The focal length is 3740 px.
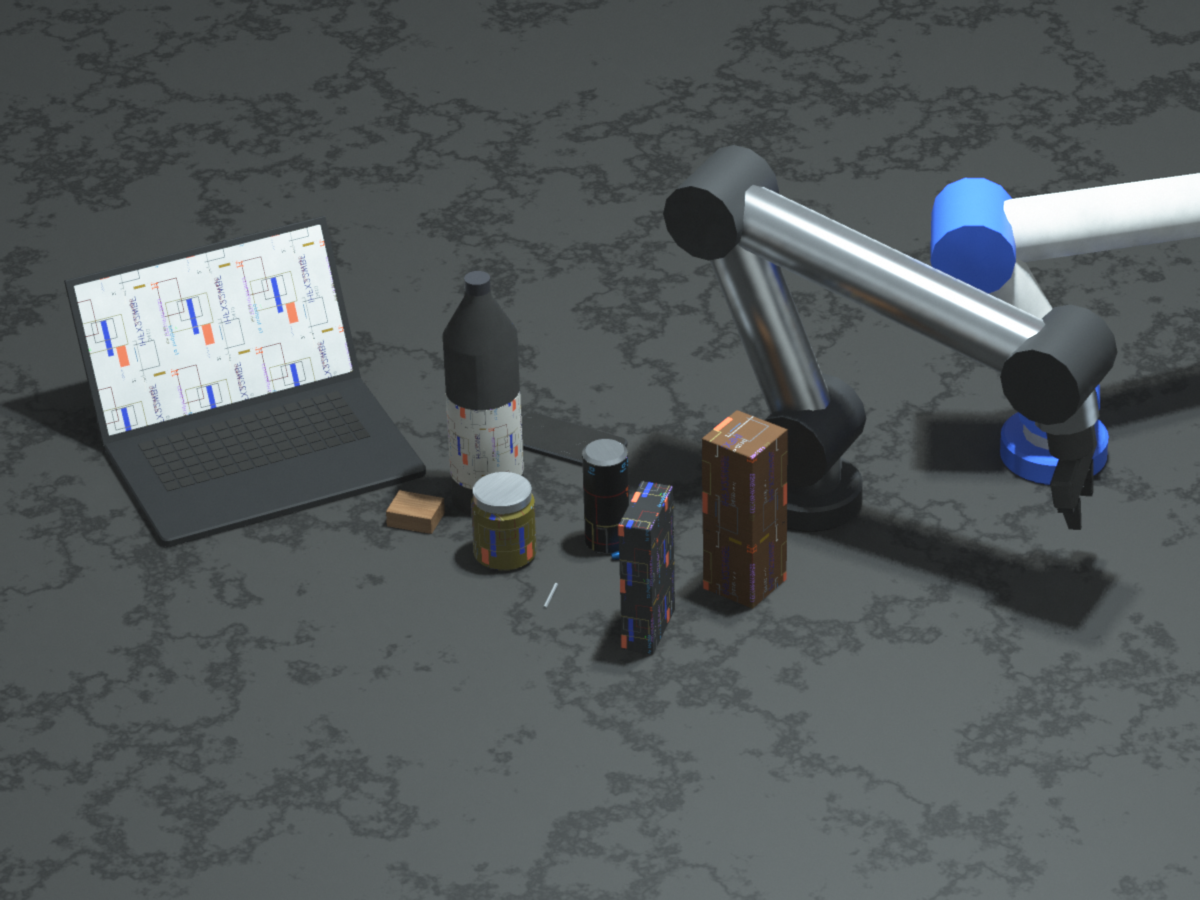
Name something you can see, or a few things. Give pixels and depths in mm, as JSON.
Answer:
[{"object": "laptop", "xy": [233, 383], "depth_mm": 4656}, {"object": "box", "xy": [744, 508], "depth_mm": 4244}]

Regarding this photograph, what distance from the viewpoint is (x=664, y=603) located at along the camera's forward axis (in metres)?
4.266

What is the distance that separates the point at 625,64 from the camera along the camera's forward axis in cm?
539.0

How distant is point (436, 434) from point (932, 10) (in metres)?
1.279

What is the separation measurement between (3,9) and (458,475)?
149.3 centimetres

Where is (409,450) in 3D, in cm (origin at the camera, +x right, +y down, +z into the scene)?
(-23.3, 0.1, 457.8)

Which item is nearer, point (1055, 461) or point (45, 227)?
point (1055, 461)

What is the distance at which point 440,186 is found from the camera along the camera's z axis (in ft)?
16.797

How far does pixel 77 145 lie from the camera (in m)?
5.236

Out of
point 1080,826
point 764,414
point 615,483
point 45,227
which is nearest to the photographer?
point 1080,826

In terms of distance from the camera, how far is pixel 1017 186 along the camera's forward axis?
5083 millimetres

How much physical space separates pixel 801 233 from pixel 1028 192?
2.954 ft

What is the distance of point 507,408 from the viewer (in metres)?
4.403

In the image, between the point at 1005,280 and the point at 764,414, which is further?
the point at 764,414

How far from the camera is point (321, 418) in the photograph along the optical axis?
463.8 centimetres

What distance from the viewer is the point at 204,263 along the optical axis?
4.627m

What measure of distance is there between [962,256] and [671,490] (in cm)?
45.2

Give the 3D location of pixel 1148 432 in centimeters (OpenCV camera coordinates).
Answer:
(67.3, -2.1, 459.3)
